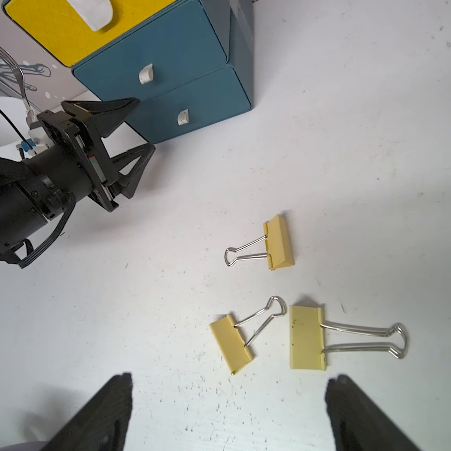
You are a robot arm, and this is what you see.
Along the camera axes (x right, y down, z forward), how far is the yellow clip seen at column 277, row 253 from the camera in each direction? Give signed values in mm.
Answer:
54, 18, 284
